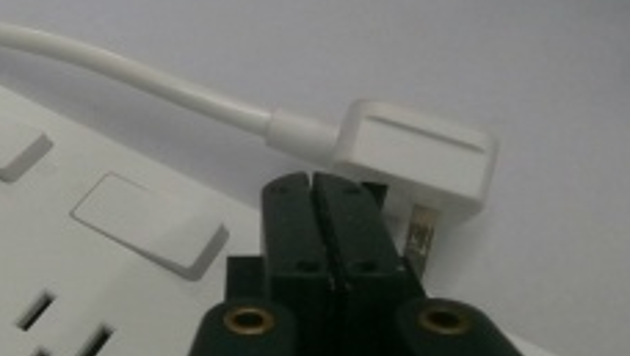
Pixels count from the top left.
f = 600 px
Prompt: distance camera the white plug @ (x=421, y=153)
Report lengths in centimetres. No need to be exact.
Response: Around 13 cm.

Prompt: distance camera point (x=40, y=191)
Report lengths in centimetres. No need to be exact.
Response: Around 12 cm.

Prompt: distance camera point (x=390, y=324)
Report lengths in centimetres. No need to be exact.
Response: Around 7 cm.

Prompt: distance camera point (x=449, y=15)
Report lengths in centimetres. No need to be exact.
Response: Around 23 cm.

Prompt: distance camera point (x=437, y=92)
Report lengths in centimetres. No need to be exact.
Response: Around 20 cm.

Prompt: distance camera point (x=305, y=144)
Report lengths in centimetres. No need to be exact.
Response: Around 15 cm.

